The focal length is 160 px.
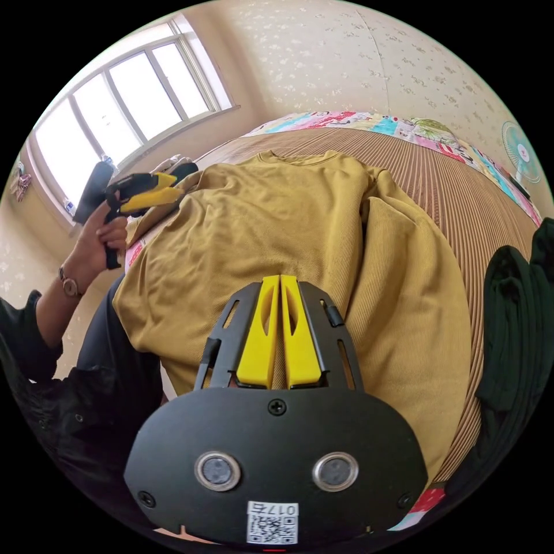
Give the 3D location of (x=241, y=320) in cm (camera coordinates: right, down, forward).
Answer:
(-2.0, 1.9, 8.4)

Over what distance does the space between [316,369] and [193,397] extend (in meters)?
0.050

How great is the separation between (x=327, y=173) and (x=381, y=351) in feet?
0.893

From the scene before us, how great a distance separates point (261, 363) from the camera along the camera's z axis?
0.065 metres

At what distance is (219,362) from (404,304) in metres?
0.151

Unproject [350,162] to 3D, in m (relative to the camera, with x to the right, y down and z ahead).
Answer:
(0.132, -0.222, 0.231)

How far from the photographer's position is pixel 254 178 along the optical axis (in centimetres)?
28.4

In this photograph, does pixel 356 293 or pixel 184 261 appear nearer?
pixel 356 293

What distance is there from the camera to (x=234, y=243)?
0.657 feet

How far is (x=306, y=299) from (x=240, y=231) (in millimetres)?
155

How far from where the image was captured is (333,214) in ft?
0.609

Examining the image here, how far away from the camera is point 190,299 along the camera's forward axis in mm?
173

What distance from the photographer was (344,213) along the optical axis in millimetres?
159

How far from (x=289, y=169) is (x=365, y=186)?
15.8cm

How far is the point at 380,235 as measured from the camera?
13.5cm

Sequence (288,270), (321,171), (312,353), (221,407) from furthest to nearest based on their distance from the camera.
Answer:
(321,171)
(288,270)
(312,353)
(221,407)

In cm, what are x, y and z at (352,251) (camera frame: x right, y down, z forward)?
(6.9, -3.1, 14.2)

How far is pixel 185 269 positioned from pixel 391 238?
245 millimetres

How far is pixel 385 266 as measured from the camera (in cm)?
12.3

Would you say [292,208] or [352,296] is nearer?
[352,296]

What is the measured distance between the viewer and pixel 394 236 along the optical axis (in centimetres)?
13.1

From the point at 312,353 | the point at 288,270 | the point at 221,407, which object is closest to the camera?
the point at 221,407

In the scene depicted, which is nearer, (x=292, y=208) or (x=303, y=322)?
(x=303, y=322)
